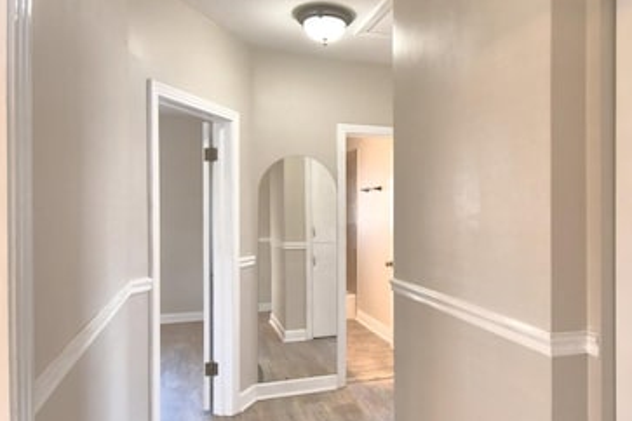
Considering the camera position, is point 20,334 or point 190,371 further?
point 190,371

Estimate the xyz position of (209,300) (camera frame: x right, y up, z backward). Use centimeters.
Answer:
(-71, -63, -361)

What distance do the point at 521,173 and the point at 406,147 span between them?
90 cm

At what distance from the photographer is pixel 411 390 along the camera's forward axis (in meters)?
2.21

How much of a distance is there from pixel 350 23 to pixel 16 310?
2.81 meters

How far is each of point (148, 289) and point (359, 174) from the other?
3310 millimetres

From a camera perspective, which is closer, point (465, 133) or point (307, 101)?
point (465, 133)

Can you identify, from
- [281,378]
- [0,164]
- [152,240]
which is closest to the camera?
[0,164]

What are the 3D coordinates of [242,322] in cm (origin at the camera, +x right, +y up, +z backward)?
(-49, -80, -361)

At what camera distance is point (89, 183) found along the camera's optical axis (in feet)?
5.40

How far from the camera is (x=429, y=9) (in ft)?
6.47

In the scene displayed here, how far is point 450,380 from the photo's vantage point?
6.00ft

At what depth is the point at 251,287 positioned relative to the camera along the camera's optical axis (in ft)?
12.2

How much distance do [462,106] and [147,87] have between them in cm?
178

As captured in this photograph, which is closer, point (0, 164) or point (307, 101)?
point (0, 164)

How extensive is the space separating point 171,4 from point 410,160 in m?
1.71

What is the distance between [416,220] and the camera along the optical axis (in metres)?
2.13

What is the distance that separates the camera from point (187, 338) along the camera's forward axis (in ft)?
19.4

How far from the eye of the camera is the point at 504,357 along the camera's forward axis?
4.82 ft

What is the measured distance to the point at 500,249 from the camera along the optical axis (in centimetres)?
148

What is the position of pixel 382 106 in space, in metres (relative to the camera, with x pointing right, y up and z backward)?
(0.59, 0.88, -4.15)

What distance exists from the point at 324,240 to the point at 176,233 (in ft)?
10.3

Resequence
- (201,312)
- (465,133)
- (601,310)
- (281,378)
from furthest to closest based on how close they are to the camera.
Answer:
1. (201,312)
2. (281,378)
3. (465,133)
4. (601,310)
